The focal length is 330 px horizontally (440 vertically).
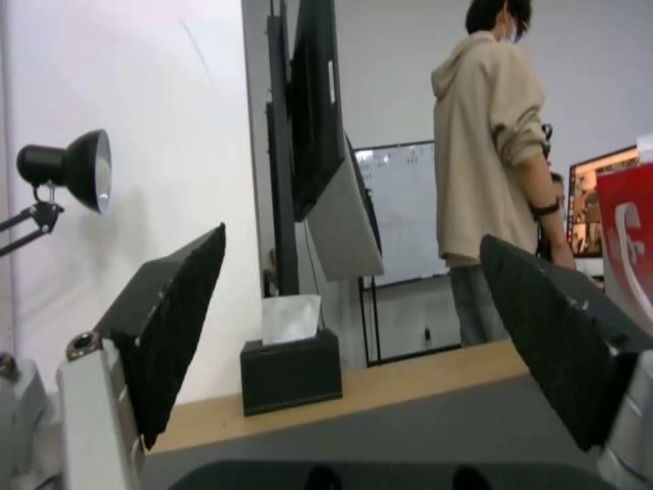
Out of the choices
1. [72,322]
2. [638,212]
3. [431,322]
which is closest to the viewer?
[638,212]

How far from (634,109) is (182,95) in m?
4.59

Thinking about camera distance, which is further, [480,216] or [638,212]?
[480,216]

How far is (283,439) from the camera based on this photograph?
1.763 ft

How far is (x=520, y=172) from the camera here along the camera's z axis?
3.722ft

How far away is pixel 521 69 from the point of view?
1.13 metres

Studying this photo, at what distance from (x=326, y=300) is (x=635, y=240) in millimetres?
2607

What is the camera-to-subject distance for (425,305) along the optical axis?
123.08 inches

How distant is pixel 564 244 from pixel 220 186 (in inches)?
45.78

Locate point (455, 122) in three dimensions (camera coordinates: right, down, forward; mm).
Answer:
(494, -359, 1261)

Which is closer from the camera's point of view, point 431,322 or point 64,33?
point 64,33

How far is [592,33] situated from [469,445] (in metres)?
4.48

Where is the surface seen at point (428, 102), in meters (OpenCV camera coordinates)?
(1.001, -1.074, 3.243)

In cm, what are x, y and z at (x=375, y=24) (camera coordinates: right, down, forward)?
(48.6, -164.9, 323.9)

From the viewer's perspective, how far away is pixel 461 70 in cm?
123.9

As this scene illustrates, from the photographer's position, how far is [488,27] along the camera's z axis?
136.9 centimetres

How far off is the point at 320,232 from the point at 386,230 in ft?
3.64

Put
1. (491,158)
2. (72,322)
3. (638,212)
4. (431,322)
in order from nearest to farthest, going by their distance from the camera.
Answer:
(638,212)
(72,322)
(491,158)
(431,322)

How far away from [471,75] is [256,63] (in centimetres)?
241.5

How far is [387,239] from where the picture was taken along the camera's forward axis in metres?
3.00

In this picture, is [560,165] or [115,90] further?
[560,165]

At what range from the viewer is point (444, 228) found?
51.11 inches

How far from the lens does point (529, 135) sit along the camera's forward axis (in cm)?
108.1
